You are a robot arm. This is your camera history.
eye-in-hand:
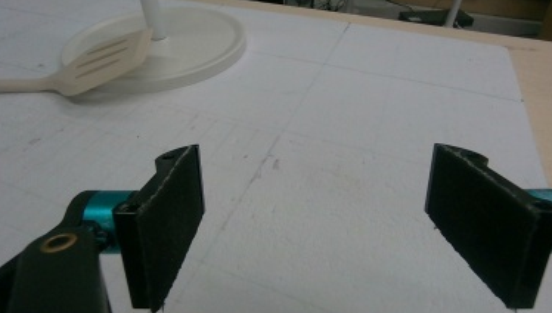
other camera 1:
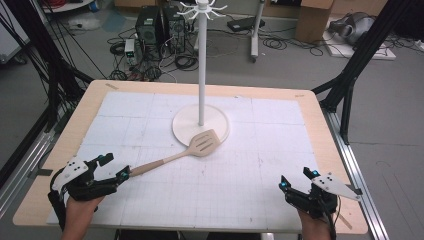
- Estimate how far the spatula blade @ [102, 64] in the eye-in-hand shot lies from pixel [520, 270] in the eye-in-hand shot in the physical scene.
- It comes to 35.3 centimeters.
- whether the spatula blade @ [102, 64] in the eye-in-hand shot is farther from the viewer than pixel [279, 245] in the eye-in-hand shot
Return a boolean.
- True
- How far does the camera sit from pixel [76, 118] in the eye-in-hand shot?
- 28.4 centimeters, roughly.
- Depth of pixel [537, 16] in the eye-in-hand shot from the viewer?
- Depth: 196.4 centimeters.
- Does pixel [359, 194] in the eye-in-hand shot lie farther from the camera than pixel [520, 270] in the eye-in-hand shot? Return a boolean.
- True
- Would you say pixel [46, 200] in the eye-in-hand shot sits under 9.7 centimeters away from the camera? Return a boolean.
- False
